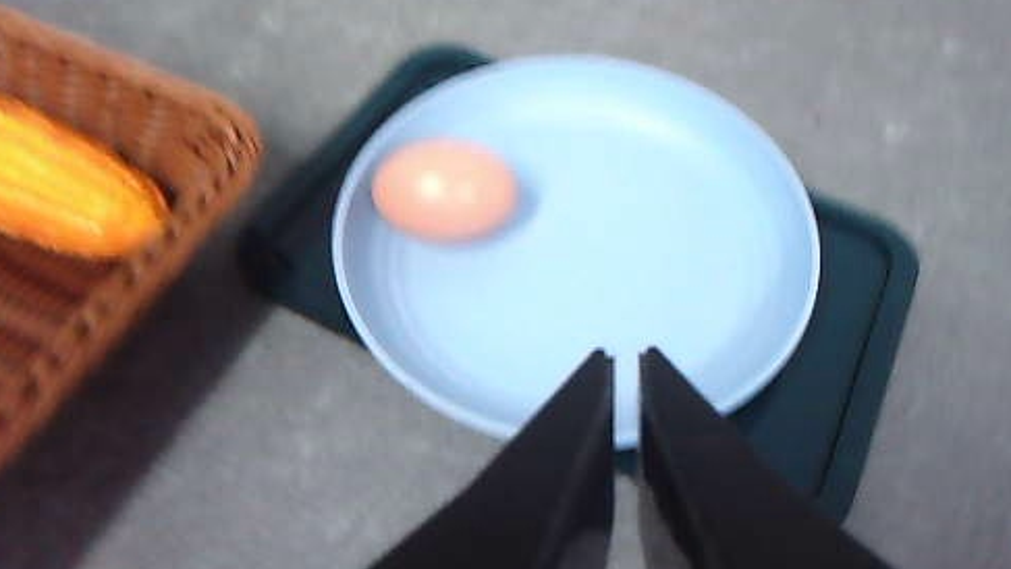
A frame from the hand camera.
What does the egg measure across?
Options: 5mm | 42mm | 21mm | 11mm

42mm

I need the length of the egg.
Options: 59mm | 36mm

59mm

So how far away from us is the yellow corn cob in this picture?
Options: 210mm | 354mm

354mm

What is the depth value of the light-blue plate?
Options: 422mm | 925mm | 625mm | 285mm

422mm

